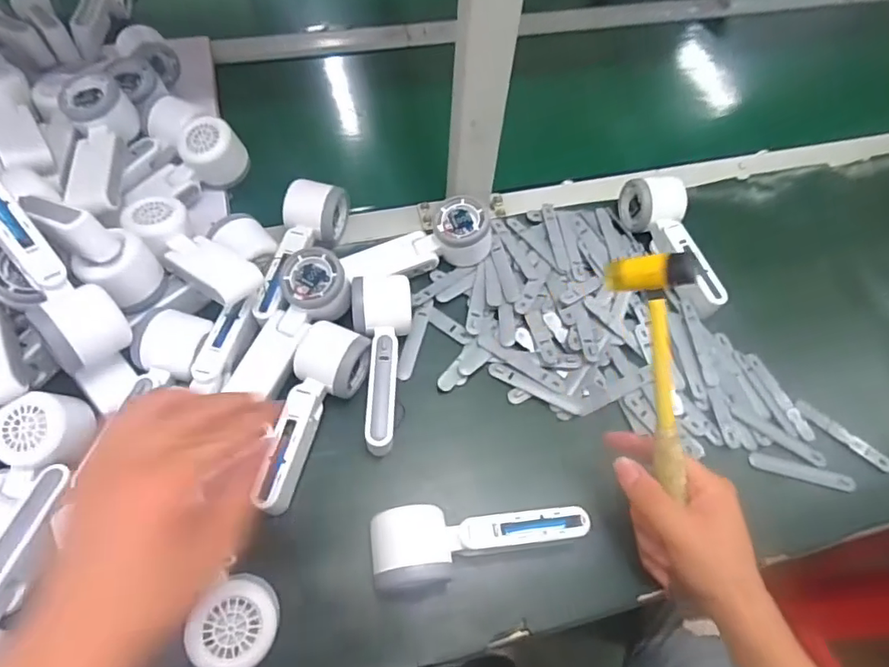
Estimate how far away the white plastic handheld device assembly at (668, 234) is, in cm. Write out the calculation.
Endpoints: (644, 177), (701, 317)
True span ≈ 16.1 cm
Span in pixels = √((701 − 644)² + (317 − 177)²) = 151 px
Focal length ≈ 540 px
Depth = focal length × true span / span in pixels = 540 × 16.1 / 151 = 57.6 cm
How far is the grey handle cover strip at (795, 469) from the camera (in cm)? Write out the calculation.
Endpoints: (748, 457), (856, 487)
True span ≈ 10.2 cm
Span in pixels = √((856 − 748)² + (487 − 457)²) = 112 px
Depth = focal length × true span / span in pixels = 540 × 10.2 / 112 = 49.2 cm
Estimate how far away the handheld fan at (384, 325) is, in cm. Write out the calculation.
Endpoints: (376, 275), (388, 453)
True span ≈ 16.2 cm
Span in pixels = √((388 − 376)² + (453 − 275)²) = 178 px
Depth = focal length × true span / span in pixels = 540 × 16.2 / 178 = 49.1 cm
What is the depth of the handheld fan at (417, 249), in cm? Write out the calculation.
Endpoints: (351, 280), (484, 206)
True span ≈ 15.8 cm
Span in pixels = √((484 − 351)² + (280 − 206)²) = 152 px
Depth = focal length × true span / span in pixels = 540 × 15.8 / 152 = 56.1 cm
